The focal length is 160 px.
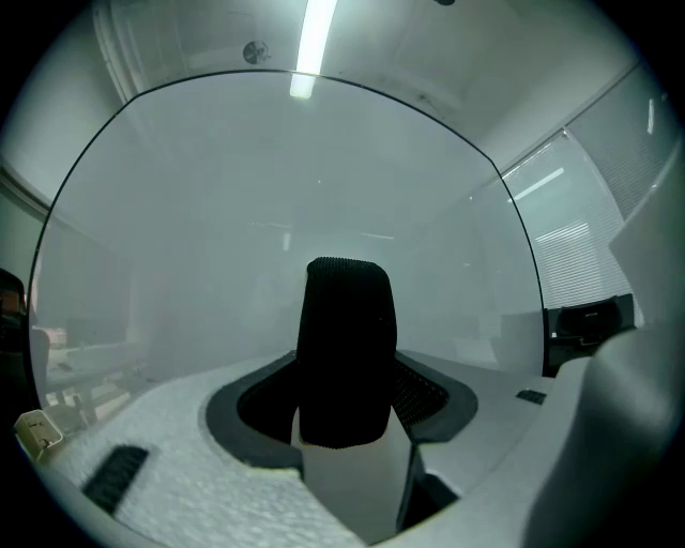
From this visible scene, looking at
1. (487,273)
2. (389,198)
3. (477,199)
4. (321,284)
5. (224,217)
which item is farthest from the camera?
(477,199)

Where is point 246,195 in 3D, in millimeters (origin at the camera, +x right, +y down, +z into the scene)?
(-92, -74, 133)

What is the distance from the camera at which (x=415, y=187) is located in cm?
19.1

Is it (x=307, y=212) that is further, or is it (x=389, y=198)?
(x=389, y=198)

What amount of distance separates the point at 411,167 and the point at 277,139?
185 mm

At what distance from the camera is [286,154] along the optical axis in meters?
0.15

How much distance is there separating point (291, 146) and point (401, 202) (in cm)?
14.8

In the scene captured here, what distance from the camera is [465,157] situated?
29.0cm

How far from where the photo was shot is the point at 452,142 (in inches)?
11.55

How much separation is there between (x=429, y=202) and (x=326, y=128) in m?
0.17

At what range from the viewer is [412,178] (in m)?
0.20

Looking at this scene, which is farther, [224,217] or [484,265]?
[484,265]

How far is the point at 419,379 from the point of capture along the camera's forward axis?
0.07 meters

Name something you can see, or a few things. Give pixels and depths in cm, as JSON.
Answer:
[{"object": "eraser", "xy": [345, 353], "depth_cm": 9.2}]

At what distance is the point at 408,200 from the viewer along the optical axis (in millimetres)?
180

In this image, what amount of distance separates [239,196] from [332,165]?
0.10m

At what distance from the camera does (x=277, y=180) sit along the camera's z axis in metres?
0.14

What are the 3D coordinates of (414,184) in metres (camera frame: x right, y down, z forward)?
(0.097, -0.119, 0.192)
